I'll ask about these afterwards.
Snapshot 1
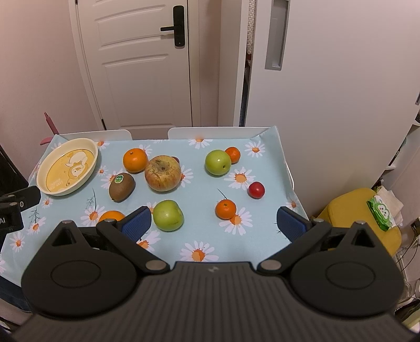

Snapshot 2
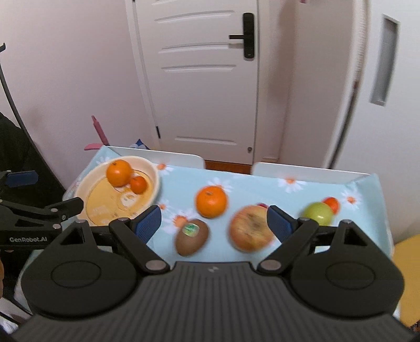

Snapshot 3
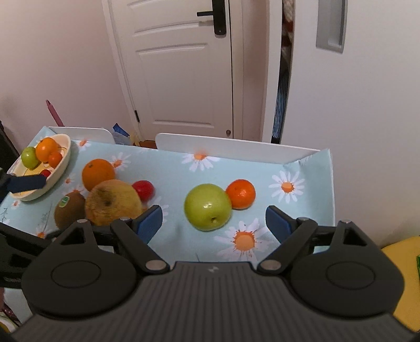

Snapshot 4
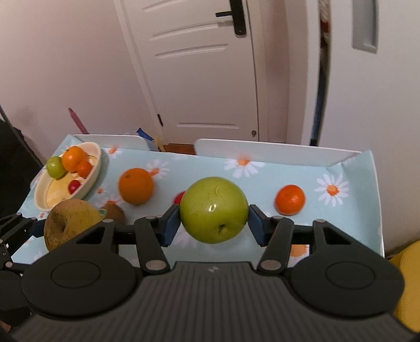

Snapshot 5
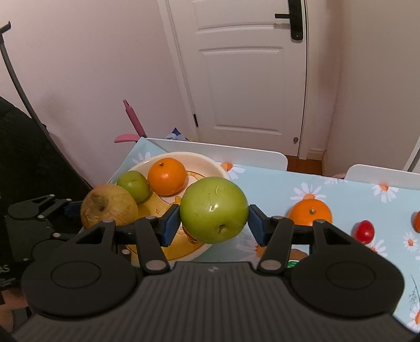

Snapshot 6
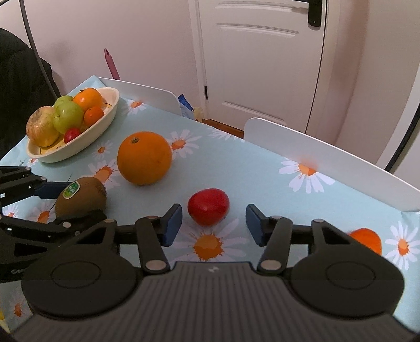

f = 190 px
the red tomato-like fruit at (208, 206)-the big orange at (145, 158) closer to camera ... The red tomato-like fruit
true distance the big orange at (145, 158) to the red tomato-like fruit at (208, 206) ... 3.0 inches
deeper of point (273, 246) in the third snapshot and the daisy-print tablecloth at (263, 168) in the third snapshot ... The daisy-print tablecloth at (263, 168) in the third snapshot
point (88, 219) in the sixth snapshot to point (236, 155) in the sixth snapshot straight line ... 6.5 inches
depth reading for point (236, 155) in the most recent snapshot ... 8.6 inches
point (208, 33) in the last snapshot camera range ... 41.9 inches
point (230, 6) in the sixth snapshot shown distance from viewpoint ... 33.6 inches
